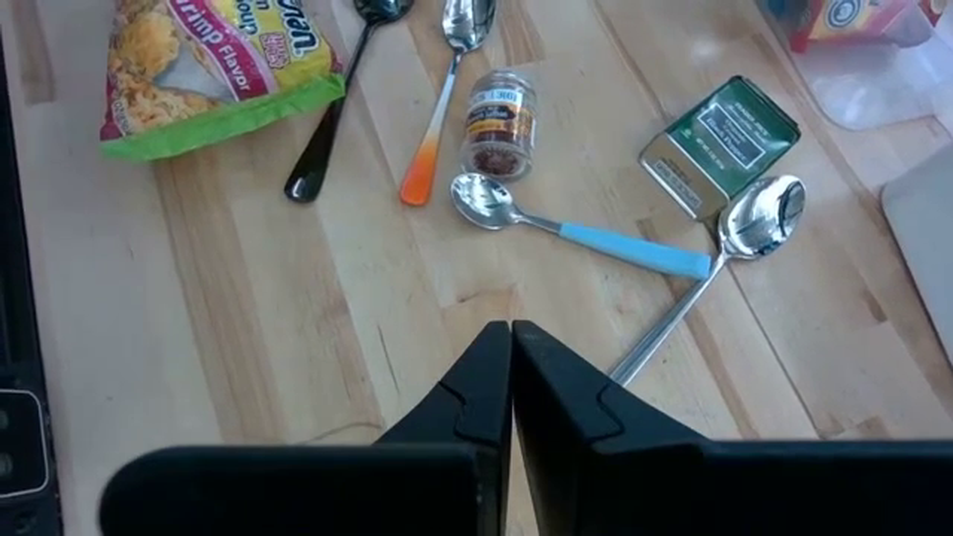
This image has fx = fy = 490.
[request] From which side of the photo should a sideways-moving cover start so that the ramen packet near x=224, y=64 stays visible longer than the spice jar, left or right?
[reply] right
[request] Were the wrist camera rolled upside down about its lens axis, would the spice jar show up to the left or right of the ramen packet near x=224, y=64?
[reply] left
